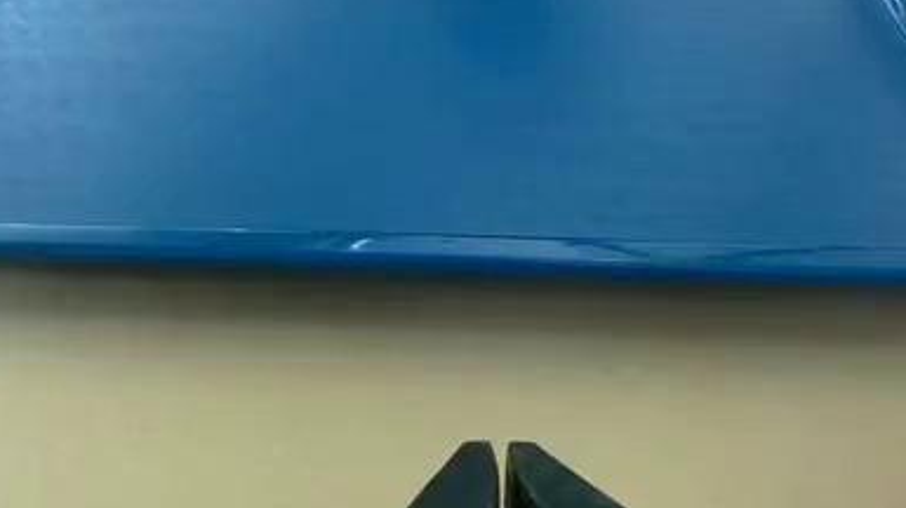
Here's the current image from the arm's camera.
(1) Right or left — which way should the gripper go to back away from the bright blue rectangular tray at (662,95)? Format: JSON
Solution: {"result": "left"}
(2) fingertips short of the bright blue rectangular tray at (662,95) after moving the gripper 25 cm forward? Format: JSON
Solution: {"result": false}
